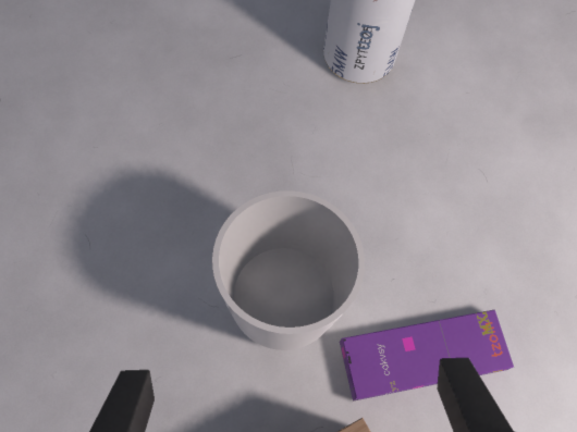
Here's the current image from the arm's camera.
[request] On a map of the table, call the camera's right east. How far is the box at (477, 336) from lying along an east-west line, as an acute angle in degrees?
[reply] 11
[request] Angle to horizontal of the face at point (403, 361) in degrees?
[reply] 0
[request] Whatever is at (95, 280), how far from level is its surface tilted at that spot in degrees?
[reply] 0
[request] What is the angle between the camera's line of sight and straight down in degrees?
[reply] 25
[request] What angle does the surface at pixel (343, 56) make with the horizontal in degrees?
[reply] 90
